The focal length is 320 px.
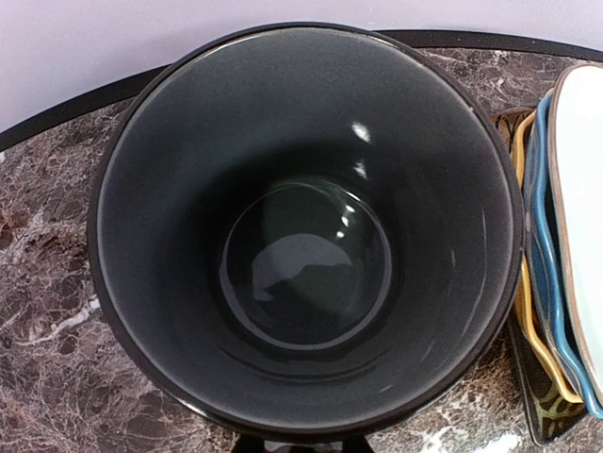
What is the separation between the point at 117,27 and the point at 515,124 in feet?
0.806

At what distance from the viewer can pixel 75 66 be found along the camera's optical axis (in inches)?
6.52

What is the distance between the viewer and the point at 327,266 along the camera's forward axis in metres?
0.132

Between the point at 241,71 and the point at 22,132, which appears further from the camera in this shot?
the point at 22,132

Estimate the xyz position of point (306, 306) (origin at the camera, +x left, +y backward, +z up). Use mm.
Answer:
(-5, -129, -32)

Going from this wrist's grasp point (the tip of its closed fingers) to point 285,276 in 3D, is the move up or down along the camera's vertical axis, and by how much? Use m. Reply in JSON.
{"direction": "up", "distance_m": 0.034}

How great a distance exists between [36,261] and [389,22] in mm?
290

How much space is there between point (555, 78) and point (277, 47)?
263 mm

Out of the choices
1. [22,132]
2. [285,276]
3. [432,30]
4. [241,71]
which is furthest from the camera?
[432,30]

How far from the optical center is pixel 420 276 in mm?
108

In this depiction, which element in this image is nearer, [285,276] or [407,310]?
[407,310]

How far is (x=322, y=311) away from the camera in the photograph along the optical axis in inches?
5.05

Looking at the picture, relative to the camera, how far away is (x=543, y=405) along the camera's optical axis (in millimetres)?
123

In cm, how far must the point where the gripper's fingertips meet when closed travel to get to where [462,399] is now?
4.9

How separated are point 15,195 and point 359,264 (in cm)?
21.9

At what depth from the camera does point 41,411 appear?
0.134 meters

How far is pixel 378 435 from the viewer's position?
139 millimetres

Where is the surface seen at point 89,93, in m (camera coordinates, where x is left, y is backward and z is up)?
(0.144, -0.184, 0.095)

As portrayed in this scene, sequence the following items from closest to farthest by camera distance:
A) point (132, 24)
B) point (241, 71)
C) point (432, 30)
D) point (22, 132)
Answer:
point (241, 71) → point (132, 24) → point (22, 132) → point (432, 30)

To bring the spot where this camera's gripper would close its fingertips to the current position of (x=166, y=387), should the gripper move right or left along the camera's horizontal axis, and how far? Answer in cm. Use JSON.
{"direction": "left", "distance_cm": 3.1}

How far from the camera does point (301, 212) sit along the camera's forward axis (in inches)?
5.36

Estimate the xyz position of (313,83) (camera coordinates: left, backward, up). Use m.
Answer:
(-0.006, -0.093, 0.044)

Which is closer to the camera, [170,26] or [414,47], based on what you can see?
[170,26]

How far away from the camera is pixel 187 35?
0.583ft

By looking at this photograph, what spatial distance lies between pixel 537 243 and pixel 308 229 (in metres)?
0.095

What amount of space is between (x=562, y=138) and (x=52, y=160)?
0.902 feet

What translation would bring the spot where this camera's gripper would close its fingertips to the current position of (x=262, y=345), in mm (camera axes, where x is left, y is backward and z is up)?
(15, -32, 6)
